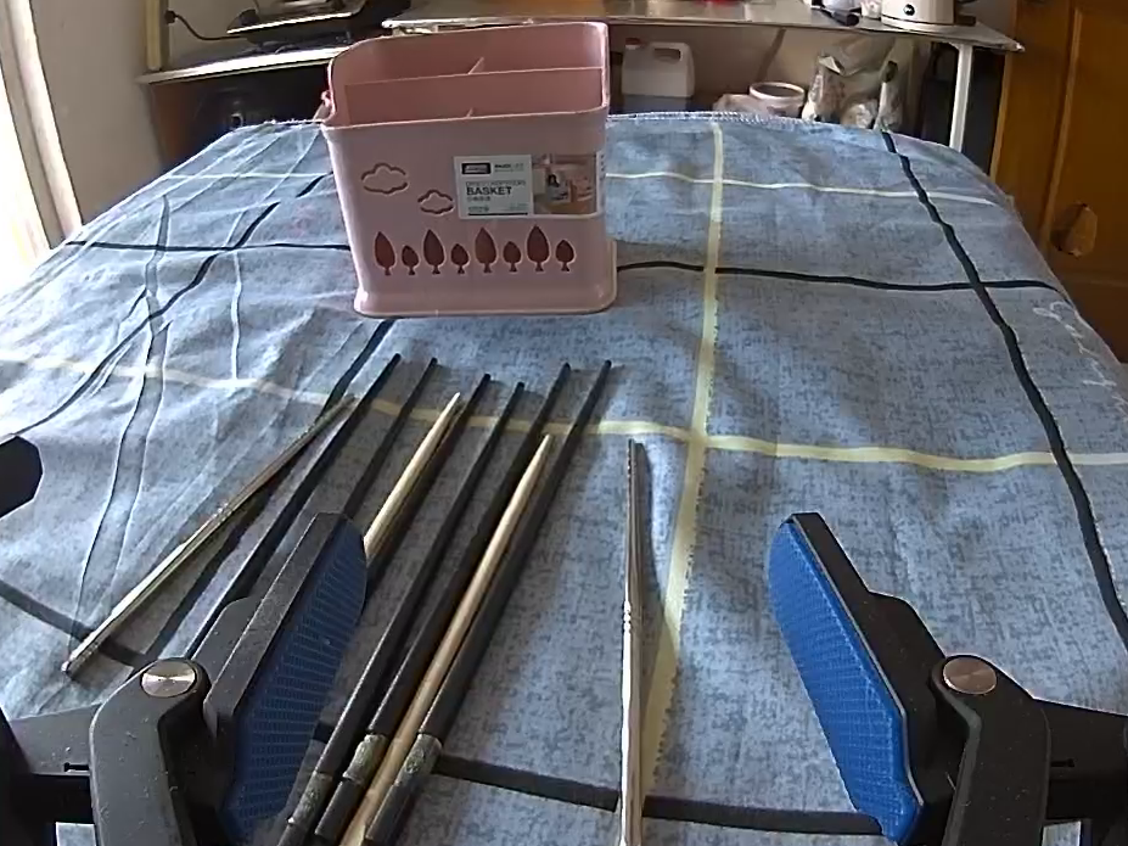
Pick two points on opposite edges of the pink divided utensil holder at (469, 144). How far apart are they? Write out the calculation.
Actual span ≈ 13.9 cm
Opposite edges: (335, 174), (602, 166)
Apparent span = sqrt((602 - 335)^2 + (174 - 166)^2) = 267 px
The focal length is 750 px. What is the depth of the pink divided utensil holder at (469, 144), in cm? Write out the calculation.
Depth = focal length * actual span / apparent span = 750 * 13.9 / 267 = 39.0 cm
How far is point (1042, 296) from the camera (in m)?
0.380
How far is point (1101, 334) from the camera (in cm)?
144.7
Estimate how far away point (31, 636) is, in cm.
21.8
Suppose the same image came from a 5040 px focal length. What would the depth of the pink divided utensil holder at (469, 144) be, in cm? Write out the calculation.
Depth = focal length * actual span / apparent span = 5040 * 13.9 / 267 = 262.4 cm
